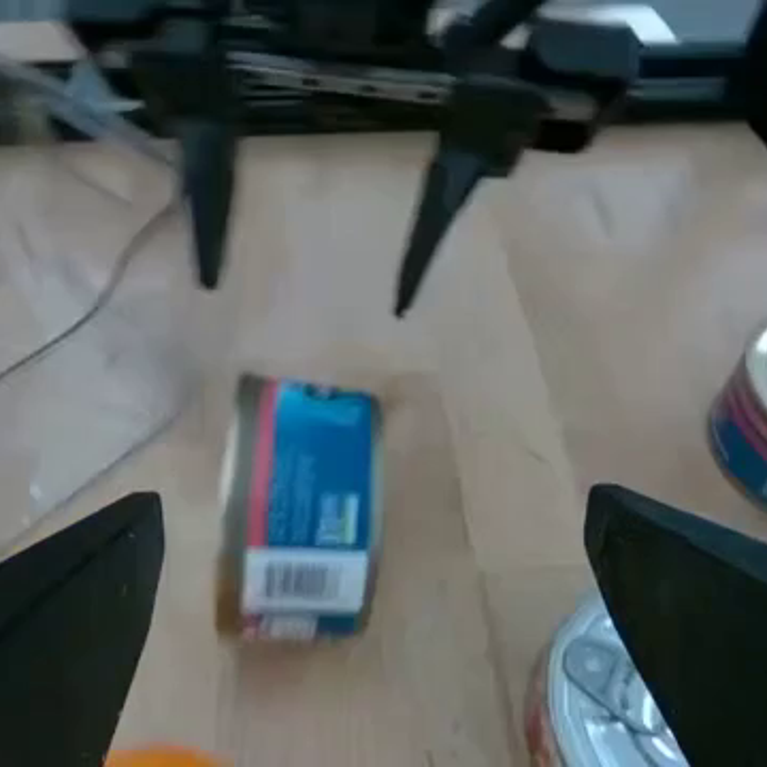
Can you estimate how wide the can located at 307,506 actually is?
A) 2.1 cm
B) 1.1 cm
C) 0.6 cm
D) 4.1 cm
D) 4.1 cm
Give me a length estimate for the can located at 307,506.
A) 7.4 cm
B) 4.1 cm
A) 7.4 cm
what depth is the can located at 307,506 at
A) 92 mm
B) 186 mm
B) 186 mm
